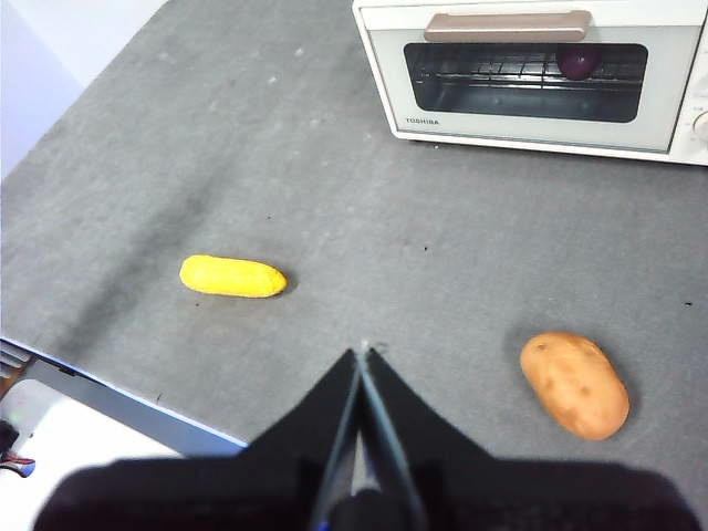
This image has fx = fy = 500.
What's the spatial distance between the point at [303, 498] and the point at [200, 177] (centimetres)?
71.0 cm

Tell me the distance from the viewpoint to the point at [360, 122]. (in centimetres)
68.5 cm

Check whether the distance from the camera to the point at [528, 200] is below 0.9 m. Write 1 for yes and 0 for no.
1

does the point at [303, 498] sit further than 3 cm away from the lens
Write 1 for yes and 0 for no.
1

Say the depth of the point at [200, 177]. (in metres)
0.716 m

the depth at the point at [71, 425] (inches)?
21.5 in

